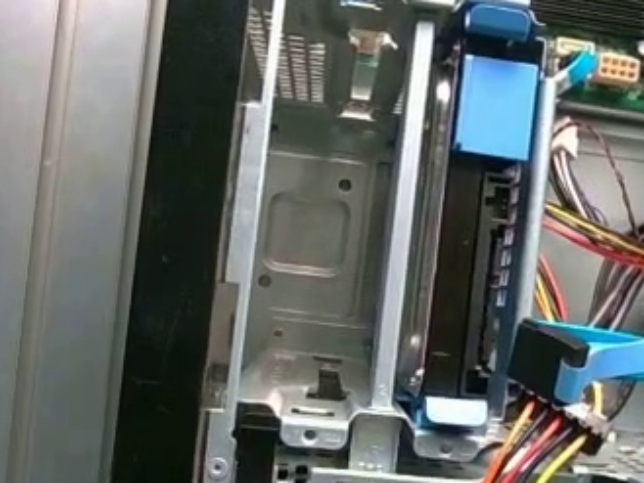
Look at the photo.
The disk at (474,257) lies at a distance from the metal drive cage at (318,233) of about one hundred sixty millimetres.
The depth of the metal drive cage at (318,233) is three hundred sixty-two millimetres.
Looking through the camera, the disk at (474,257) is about two hundred eight millimetres away.
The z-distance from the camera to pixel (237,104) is one hundred ninety-one millimetres.
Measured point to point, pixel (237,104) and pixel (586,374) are one hundred two millimetres apart.
